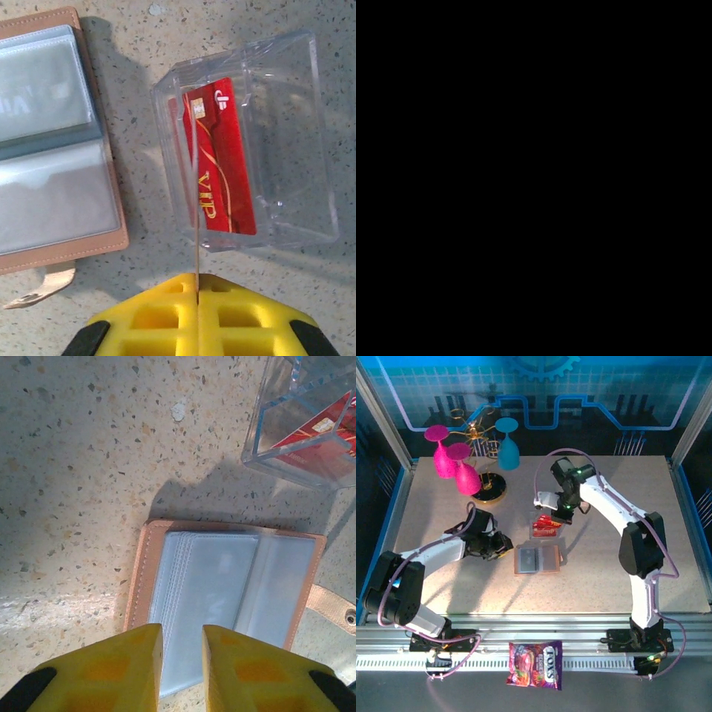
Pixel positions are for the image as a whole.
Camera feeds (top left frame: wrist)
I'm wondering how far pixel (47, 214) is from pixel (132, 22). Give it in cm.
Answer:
14
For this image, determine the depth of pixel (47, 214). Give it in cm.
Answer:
19
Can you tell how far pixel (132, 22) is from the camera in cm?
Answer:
19
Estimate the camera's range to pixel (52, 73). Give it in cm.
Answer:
18
